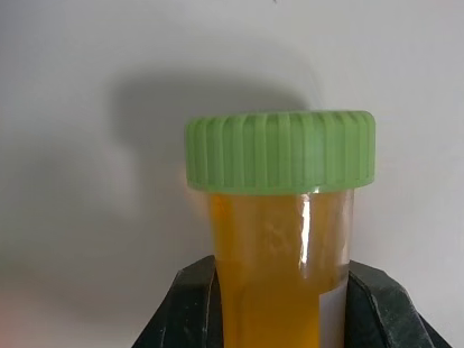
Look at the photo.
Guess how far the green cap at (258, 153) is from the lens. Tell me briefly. Depth: 7.1 cm.
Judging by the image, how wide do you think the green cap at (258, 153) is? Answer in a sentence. My estimate is 1.3 cm.
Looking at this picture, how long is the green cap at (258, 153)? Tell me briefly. around 3.4 cm
